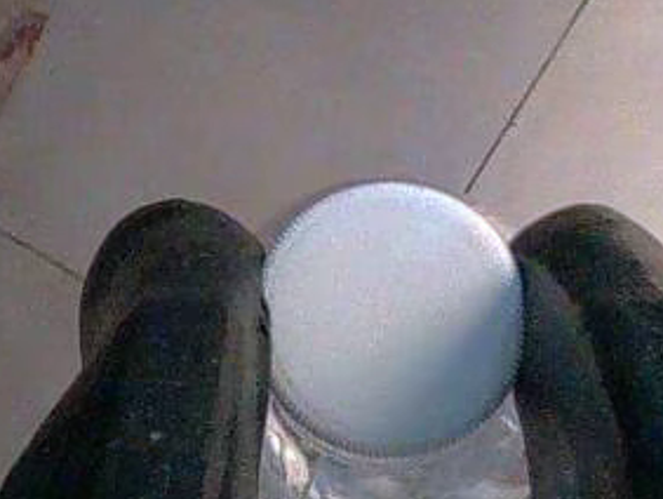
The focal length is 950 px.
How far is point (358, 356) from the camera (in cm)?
9.4
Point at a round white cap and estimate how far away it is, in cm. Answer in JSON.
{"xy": [393, 321], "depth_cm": 9.5}
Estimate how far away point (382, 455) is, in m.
0.095
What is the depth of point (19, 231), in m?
0.668
